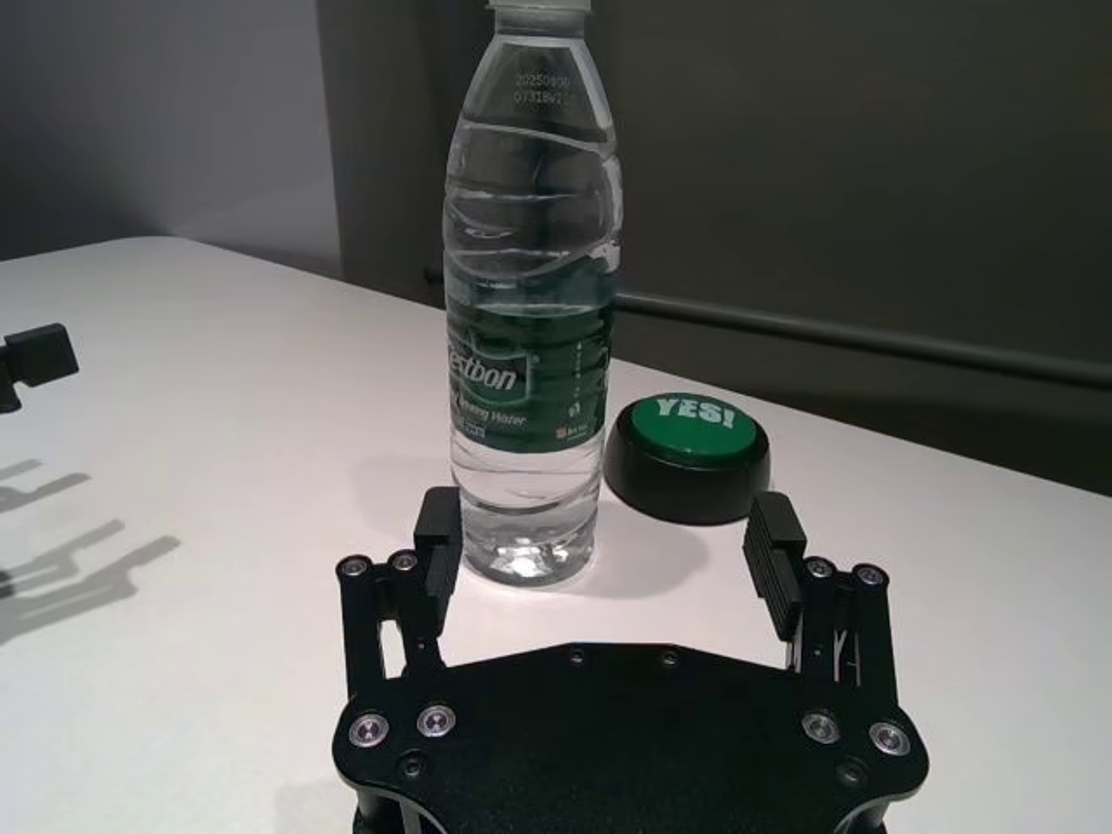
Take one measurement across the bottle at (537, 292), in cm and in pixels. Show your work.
Actual span ≈ 5.4 cm
Opposite edges: (445, 292), (612, 292)
Span in pixels = 612 - 445 = 167 px
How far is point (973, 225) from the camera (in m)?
0.672
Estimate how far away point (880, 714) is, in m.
0.102
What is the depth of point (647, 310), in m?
0.678
